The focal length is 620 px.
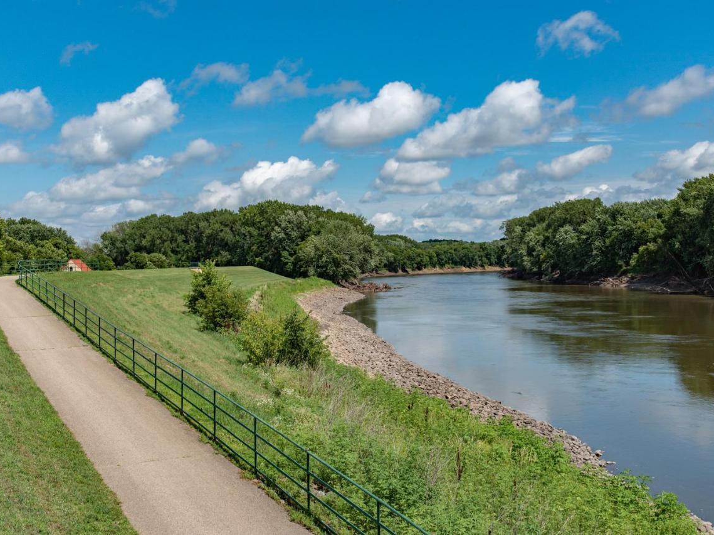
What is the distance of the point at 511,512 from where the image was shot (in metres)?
13.5

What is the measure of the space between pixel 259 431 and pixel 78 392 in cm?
584

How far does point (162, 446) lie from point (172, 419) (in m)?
1.94

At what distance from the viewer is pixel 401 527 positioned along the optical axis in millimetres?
11223

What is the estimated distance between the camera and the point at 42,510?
34.4 feet

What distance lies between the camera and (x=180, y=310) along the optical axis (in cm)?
3881

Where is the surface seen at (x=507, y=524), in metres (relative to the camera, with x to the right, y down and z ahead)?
(3.18, 5.43, 13.10)

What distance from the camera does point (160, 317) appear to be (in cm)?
3306

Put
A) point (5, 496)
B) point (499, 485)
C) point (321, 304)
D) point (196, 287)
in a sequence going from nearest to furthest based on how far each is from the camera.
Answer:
point (5, 496) → point (499, 485) → point (196, 287) → point (321, 304)

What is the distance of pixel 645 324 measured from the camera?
49.4 m

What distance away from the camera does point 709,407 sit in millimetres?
25340

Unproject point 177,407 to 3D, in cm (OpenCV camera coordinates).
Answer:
(-505, 394, 1729)

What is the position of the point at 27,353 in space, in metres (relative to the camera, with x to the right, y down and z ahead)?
(-11.44, 2.97, 21.24)

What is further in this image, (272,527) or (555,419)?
(555,419)

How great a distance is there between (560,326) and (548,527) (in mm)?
38415

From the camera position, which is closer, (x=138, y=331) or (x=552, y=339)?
(x=138, y=331)

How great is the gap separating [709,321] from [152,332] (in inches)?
1716

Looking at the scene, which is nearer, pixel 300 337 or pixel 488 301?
pixel 300 337

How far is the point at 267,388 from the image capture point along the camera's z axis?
2292cm

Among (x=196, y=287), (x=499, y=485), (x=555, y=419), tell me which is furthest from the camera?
(x=196, y=287)

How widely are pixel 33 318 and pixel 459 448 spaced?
63.5 feet

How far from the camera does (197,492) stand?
40.6 feet

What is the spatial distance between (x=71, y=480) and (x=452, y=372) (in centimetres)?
2415
